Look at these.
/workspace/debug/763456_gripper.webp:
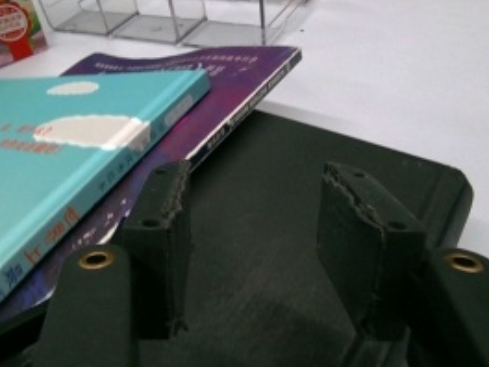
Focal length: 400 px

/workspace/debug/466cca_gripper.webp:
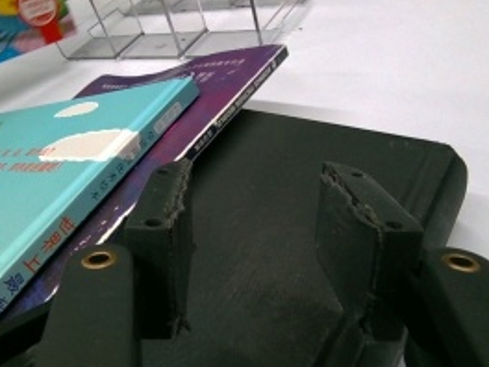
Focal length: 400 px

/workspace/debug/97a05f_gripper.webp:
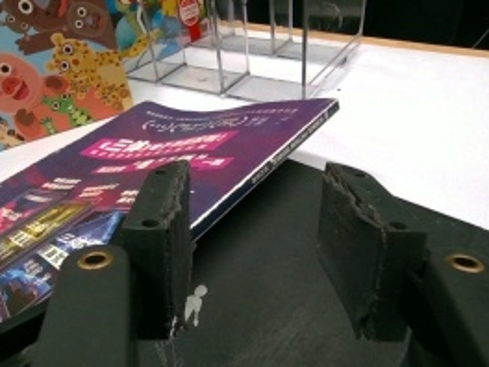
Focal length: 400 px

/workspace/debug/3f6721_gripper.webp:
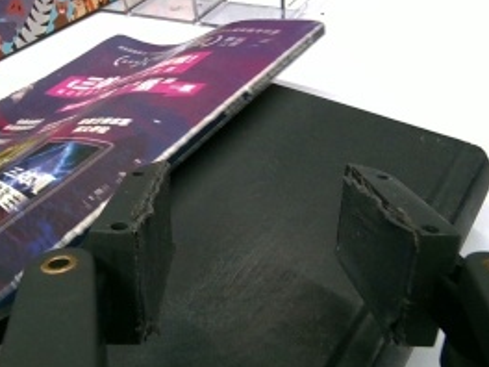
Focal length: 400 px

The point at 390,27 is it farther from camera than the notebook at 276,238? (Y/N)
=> Y.
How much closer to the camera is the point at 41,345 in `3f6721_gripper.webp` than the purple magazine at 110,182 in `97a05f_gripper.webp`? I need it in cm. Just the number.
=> 17.9
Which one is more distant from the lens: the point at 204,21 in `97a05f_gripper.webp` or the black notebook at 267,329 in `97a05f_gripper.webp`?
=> point at 204,21 in `97a05f_gripper.webp`
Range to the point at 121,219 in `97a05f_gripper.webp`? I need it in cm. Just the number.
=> 17.7
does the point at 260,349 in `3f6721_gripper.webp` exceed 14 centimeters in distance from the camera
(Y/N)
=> N.
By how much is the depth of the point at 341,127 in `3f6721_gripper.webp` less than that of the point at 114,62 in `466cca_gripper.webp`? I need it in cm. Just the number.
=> 21.6
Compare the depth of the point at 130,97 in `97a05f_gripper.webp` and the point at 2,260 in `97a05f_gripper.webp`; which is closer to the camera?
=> point at 2,260 in `97a05f_gripper.webp`
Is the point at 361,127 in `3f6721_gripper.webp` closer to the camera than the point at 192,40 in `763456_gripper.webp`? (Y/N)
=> Y.
